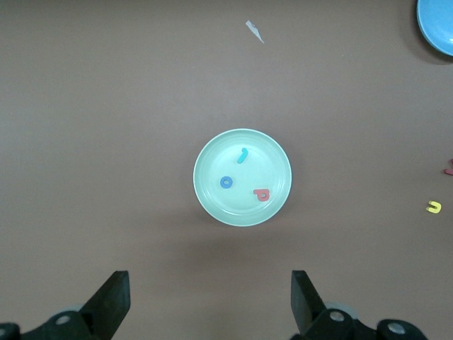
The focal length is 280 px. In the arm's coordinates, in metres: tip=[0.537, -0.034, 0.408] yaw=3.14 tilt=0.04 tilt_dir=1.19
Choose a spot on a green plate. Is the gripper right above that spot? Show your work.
Green plate: at (265, 156)
Going straight down, the gripper lands at: (227, 177)
Error right in the picture: about 0.079 m
Error up in the picture: about 0.041 m
Picture right, in the arm's axes = (cos(yaw), sin(yaw)) = (cos(3.14), sin(3.14)) = (-1.000, 0.002)
Picture up, in the arm's axes = (-sin(yaw), cos(yaw)) = (-0.002, -1.000)
Move = error right * picture right + error up * picture up = 0.079 * (-1.000, 0.002) + 0.041 * (-0.002, -1.000) = (-0.079, -0.041) m
Target = tip + move = (0.537, -0.034) + (-0.079, -0.041) = (0.458, -0.075) m
Length of the move = sqrt((-0.079)^2 + (-0.041)^2) = 0.089 m
Lined up (within 0.02 m)? 0.089 >= 0.02, so no
